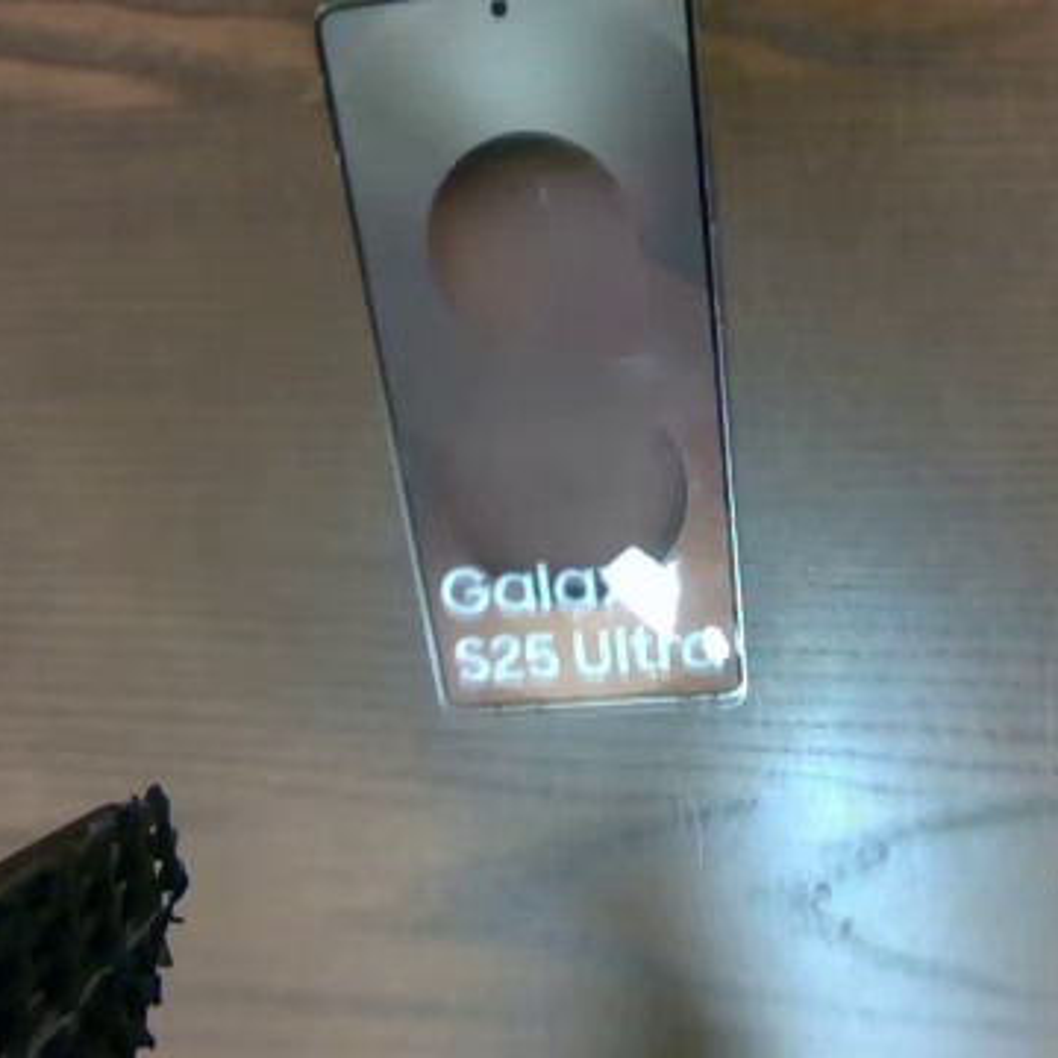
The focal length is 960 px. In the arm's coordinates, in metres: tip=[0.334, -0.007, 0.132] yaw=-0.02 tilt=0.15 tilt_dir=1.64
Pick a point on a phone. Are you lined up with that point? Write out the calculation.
Phone: at (515, 104)
Going straight down, the gripper lands at: (654, 498)
Gap right in the image ≈ -0.030 m
Gap up in the image ≈ 0.084 m
Image right, in the arm's axes = (cos(yaw), sin(yaw)) = (cos(-0.02), sin(-0.02)) = (1.000, -0.020)
Image up, in the arm's axes = (-sin(yaw), cos(yaw)) = (0.020, 1.000)
Move = gap right * image right + gap up * image up = -0.030 * (1.000, -0.020) + 0.084 * (0.020, 1.000) = (-0.028, 0.085) m
New position = tip + move = (0.334, -0.007) + (-0.028, 0.085) = (0.306, 0.078) m
Length of the move = sqrt((-0.028)^2 + 0.085^2) = 0.089 m
Lined up (within 0.02 m)? 0.089 >= 0.02, so no
